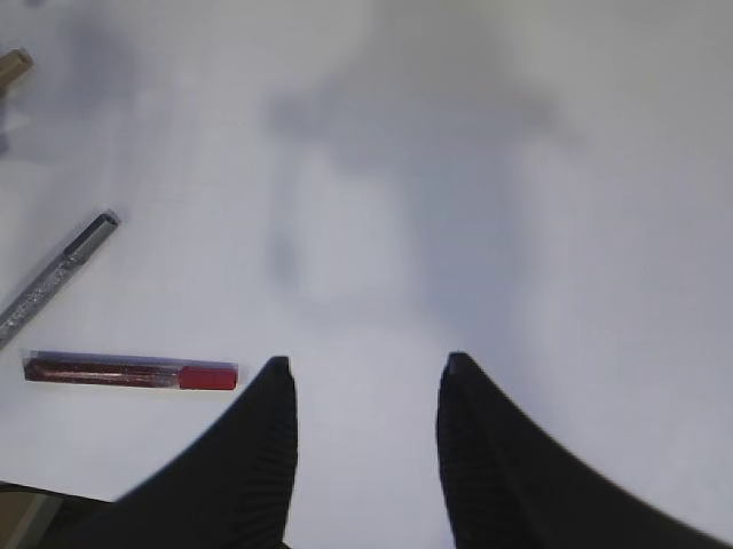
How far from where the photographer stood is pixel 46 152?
353 mm

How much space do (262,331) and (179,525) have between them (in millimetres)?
294

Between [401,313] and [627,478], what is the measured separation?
172 mm

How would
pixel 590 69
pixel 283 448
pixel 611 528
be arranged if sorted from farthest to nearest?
pixel 590 69 → pixel 283 448 → pixel 611 528

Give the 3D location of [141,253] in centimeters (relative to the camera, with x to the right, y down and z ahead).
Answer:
(-14.2, 0.0, 35.3)

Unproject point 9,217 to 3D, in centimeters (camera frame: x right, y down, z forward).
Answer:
(-22.5, -2.2, 35.5)

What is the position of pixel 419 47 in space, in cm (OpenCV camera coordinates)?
(3.1, -12.7, 34.6)

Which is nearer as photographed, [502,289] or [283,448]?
[283,448]

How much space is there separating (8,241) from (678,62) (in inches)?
16.80

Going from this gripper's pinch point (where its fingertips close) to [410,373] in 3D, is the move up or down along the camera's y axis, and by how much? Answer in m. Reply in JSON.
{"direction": "down", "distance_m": 0.050}

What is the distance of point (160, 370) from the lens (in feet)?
1.14

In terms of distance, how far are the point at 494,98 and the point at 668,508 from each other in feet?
0.90

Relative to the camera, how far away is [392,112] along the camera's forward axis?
0.35 metres

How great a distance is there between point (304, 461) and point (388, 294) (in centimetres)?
11.8

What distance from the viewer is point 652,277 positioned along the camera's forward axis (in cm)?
34.6

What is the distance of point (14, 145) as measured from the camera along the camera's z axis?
0.35 metres

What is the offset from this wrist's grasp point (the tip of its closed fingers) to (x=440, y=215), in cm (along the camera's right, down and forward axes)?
(4.6, -4.9, 22.7)

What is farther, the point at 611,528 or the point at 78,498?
the point at 78,498

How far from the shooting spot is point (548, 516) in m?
0.07

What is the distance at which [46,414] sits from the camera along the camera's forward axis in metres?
0.36

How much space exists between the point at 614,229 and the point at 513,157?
76mm

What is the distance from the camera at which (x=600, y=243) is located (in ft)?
1.14

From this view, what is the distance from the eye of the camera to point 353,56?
347 mm

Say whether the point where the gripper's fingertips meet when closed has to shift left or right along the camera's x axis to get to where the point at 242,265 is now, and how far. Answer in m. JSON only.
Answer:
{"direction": "left", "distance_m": 0.078}

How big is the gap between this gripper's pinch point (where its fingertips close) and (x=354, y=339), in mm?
233

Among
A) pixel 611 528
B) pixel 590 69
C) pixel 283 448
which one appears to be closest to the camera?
pixel 611 528
